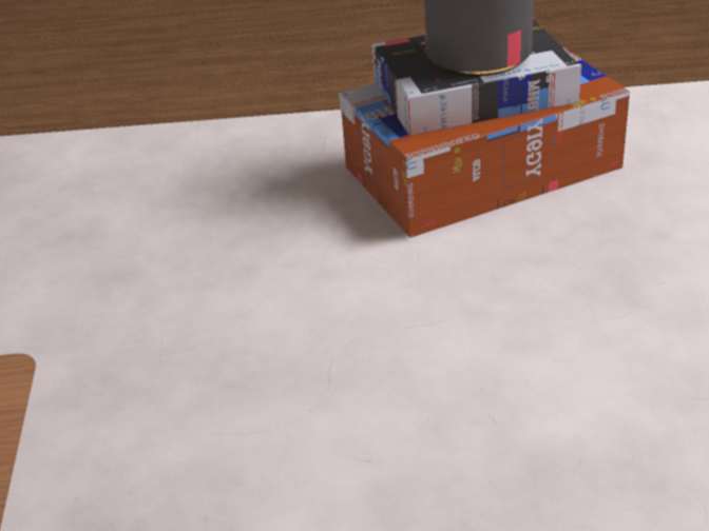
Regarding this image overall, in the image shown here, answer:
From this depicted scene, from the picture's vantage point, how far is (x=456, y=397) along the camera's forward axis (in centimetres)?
55.0

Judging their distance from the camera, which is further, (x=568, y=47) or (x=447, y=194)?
(x=568, y=47)

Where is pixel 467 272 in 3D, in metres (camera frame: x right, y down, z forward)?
(0.067, 0.004, 0.633)

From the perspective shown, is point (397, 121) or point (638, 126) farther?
point (638, 126)

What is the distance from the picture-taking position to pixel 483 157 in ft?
2.147

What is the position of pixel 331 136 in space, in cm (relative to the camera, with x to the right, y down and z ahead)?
(-1.6, -9.4, 77.3)

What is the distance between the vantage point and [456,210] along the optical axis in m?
0.668

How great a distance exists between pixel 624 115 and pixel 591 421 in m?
0.241

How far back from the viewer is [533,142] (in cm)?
66.5

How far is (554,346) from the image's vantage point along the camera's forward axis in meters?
0.576

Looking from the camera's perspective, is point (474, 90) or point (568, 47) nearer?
point (474, 90)

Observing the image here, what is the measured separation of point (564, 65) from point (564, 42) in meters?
2.217

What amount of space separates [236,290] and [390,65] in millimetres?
171

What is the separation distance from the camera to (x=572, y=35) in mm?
2811

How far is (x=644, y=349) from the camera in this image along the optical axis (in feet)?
1.868

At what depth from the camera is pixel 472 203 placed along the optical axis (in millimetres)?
671

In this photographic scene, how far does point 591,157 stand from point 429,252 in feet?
0.431
